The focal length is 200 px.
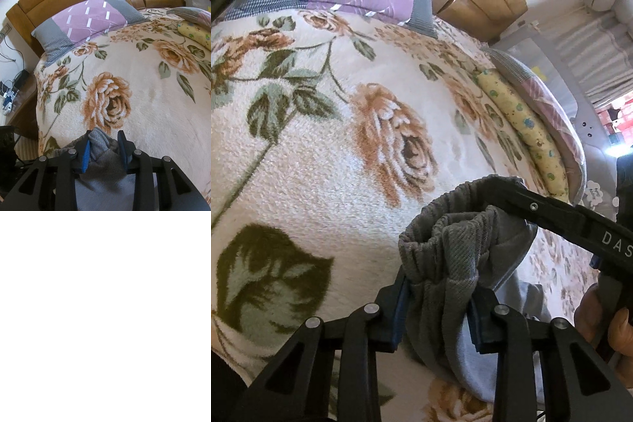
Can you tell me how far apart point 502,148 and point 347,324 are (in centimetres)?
43.6

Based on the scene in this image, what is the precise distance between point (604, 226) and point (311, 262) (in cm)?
16.0

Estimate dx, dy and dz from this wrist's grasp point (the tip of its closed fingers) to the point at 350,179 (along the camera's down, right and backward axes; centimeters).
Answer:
(-6.5, -6.5, -1.9)

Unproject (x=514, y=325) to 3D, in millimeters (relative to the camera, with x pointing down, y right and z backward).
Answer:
(43, 34, -60)

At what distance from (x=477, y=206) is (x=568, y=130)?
1.844 feet

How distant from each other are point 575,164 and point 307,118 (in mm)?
654

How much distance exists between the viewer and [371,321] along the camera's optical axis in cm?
6.8

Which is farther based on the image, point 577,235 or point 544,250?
point 544,250

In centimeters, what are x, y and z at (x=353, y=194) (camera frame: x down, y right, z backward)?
(-1.3, -5.1, -14.4)

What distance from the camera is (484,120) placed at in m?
0.40

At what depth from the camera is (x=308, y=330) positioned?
0.06m

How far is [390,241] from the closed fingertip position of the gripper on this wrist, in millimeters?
44

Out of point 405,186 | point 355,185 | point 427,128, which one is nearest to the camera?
point 355,185

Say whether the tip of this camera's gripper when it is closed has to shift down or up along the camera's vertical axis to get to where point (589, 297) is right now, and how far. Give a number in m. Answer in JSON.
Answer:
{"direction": "down", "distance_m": 0.026}

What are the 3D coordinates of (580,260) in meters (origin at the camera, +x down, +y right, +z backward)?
(0.198, 0.644, -0.611)

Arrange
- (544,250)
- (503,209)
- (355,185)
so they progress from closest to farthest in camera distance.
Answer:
(503,209), (355,185), (544,250)

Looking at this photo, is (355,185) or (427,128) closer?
(355,185)

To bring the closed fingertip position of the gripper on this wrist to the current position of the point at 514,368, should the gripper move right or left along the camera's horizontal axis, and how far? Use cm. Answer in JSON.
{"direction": "right", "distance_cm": 1.7}

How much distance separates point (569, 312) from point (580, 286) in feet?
0.70

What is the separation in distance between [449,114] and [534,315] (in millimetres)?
338

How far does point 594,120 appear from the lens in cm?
98.9

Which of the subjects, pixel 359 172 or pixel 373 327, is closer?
pixel 373 327

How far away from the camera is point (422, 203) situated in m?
0.19

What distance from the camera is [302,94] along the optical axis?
5.46 inches

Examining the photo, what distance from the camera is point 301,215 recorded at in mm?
112

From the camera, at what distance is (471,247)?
0.09 meters

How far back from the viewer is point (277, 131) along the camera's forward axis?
11.5 centimetres
